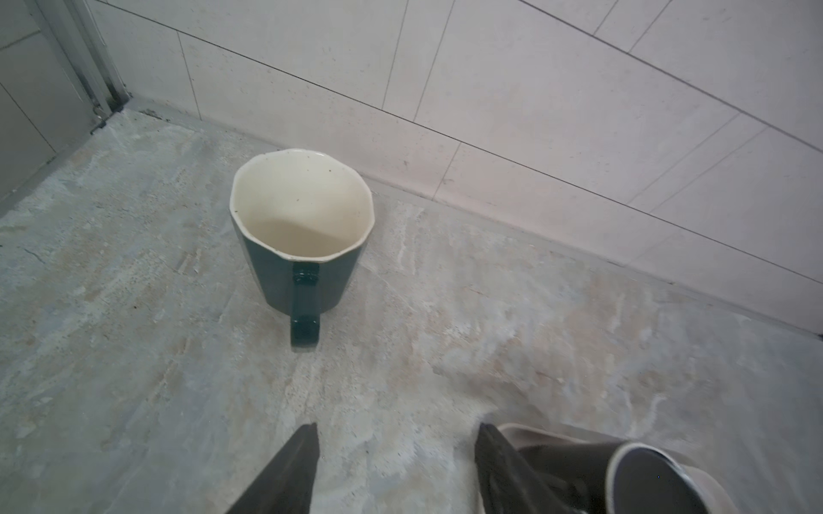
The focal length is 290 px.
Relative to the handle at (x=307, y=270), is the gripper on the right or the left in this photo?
Right
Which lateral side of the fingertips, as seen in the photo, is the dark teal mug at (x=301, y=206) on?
Left
